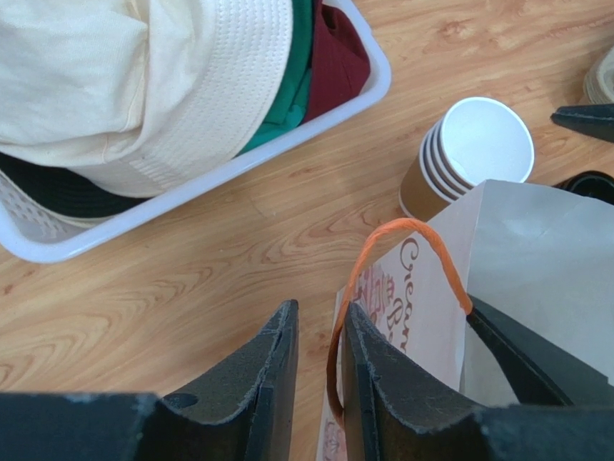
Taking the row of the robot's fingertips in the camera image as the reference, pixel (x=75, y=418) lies below it.
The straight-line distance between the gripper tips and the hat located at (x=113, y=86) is 23 cm.
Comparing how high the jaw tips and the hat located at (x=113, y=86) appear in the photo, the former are lower.
